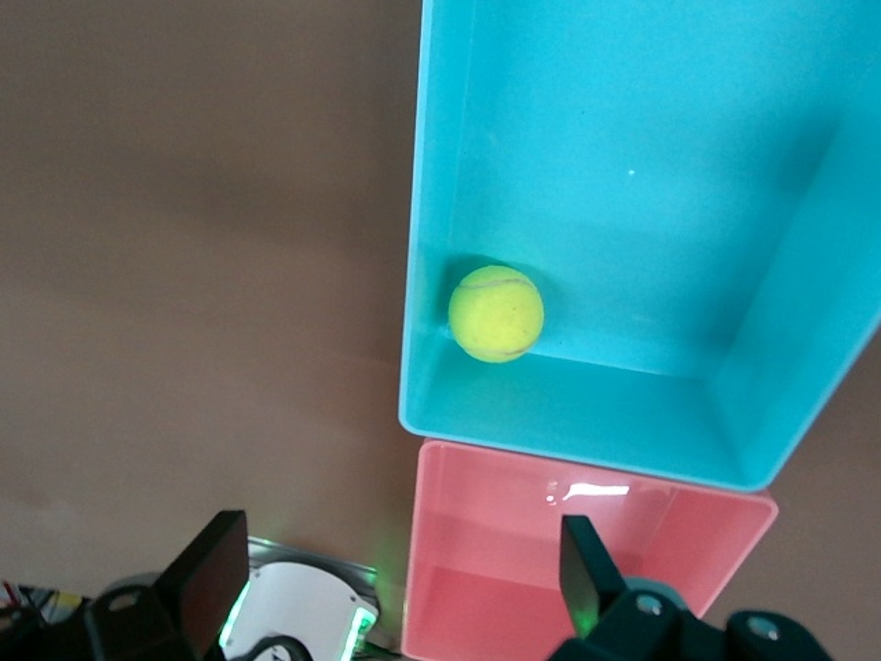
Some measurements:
[INFO] grip width for the ball: 6.4cm
[INFO] lens-to-ball distance: 34.3cm
[INFO] 3D dist the ball @ [496, 313] to the blue bin @ [415, 248]: 8.5cm
